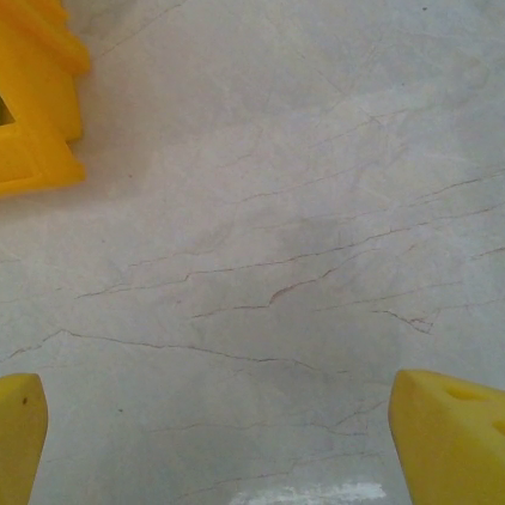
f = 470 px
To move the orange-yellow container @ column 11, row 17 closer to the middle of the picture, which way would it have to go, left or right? Right.
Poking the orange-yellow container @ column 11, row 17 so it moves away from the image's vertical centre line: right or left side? Right.
